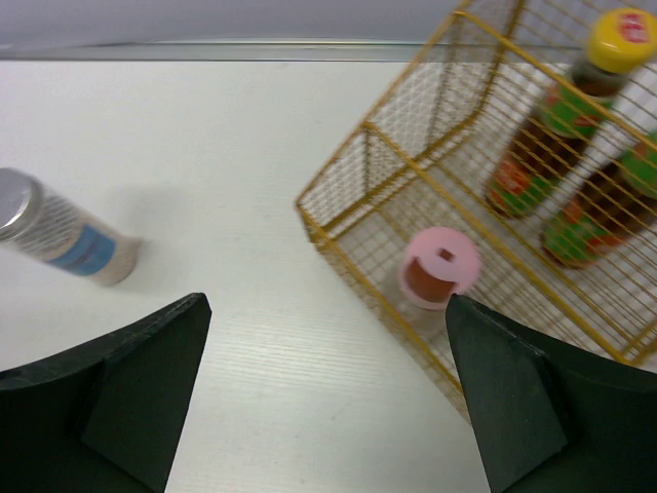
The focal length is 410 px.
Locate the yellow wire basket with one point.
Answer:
[349,236]

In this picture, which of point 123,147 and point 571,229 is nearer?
point 571,229

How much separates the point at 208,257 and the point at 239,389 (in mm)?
138

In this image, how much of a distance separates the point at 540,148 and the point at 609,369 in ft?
0.770

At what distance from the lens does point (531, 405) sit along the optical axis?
8.4 centimetres

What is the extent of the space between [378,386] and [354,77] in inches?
13.89

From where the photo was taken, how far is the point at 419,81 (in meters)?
0.477

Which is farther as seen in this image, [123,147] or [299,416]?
[123,147]

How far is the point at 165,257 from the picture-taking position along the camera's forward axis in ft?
1.411

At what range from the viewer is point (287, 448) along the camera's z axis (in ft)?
1.159

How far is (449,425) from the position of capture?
1.135ft

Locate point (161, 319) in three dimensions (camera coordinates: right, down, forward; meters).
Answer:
(-0.047, 0.021, 0.115)

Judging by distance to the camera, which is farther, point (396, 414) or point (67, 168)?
point (67, 168)

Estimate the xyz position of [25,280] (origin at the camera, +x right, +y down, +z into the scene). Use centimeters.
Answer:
(-32.8, 3.9, 43.8)

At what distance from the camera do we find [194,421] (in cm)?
36.9

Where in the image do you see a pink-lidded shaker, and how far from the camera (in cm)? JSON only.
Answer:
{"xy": [440, 269], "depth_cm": 24.5}

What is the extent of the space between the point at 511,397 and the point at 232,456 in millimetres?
328

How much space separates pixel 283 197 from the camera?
0.441 metres

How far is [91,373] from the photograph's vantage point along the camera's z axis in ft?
0.262
